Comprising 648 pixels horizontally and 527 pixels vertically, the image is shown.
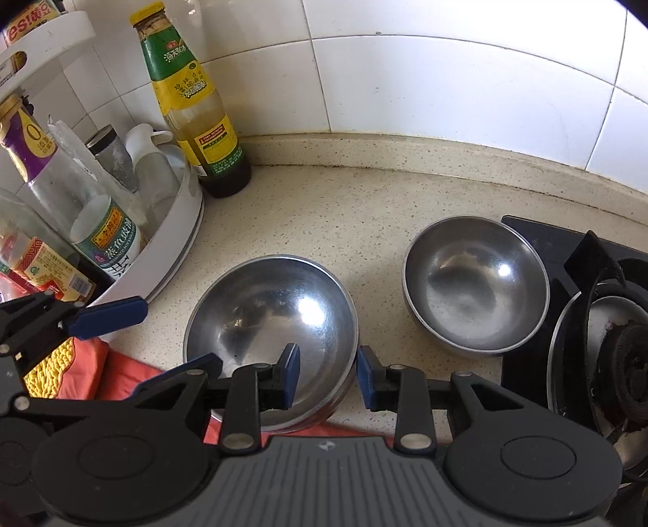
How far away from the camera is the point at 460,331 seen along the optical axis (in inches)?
8.36

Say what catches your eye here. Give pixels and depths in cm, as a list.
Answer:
- green-and-yellow sauce bottle [194,101]: 25.5 cm
- deeper steel bowl [474,283]: 22.4 cm
- shallow steel bowl [275,307]: 20.4 cm
- orange cloth [118,372]: 26.3 cm
- black gas stove [550,242]: 25.2 cm

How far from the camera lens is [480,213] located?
11.54 inches

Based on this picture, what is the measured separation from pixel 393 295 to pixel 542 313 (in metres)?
0.131

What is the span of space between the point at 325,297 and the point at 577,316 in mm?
217

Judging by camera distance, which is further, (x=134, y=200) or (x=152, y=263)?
(x=134, y=200)

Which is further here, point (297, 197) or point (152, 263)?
point (297, 197)

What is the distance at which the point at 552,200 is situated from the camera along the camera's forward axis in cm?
28.6

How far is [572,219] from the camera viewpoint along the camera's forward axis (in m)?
0.268

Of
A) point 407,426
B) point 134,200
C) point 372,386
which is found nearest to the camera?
point 407,426

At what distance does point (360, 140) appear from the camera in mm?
325

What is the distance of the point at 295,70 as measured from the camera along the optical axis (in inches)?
10.81

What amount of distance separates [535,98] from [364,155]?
21.7 centimetres

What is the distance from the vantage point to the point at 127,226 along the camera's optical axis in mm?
249

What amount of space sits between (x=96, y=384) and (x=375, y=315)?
1.007 ft

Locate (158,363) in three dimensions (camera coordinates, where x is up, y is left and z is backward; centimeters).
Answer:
(-8.5, 17.1, -26.5)

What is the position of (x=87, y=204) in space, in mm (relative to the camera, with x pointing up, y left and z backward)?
(67, 212, -199)

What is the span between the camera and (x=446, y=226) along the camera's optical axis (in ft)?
0.732
